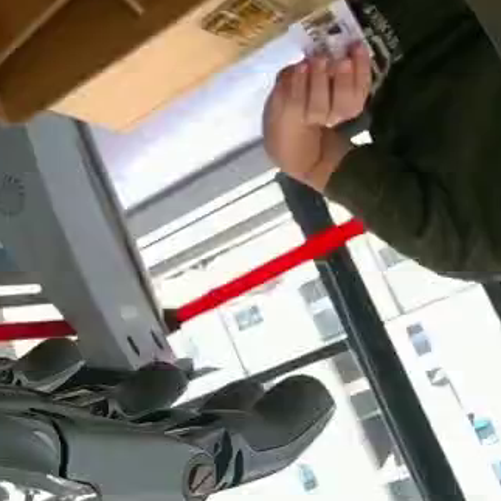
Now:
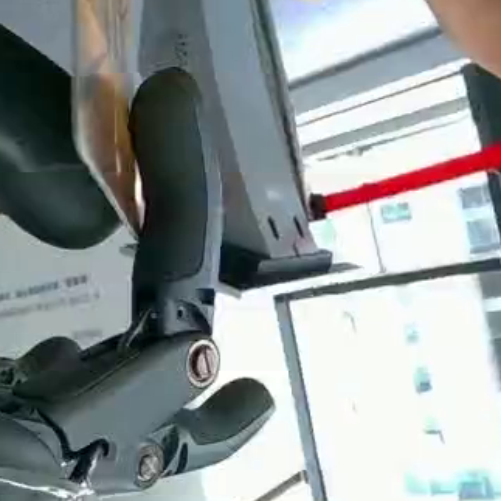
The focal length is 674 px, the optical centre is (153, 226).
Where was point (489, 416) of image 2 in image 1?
[374, 498]
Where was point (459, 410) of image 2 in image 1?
[347, 499]
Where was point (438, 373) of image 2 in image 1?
[319, 467]
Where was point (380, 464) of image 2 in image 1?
out of view
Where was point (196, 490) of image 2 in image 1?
out of view
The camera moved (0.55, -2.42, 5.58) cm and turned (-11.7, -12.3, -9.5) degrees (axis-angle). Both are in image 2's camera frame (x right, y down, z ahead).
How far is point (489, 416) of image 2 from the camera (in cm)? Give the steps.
Same point in image 1: (374, 498)
Lens distortion: small
With the camera's turn undone = (374, 498) rotated by (11.7, 12.3, 9.5) degrees = (487, 410)
Parallax in y = 410 - 416 = -6 px, too small to triangulate
Depth ≈ 335.8 cm
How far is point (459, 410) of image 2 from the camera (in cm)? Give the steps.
Same point in image 1: (347, 499)
Lens distortion: small
With the camera's turn undone = (347, 499) rotated by (11.7, 12.3, 9.5) degrees = (458, 404)
Parallax in y = 404 - 410 = -6 px, too small to triangulate
Depth ≈ 344.8 cm
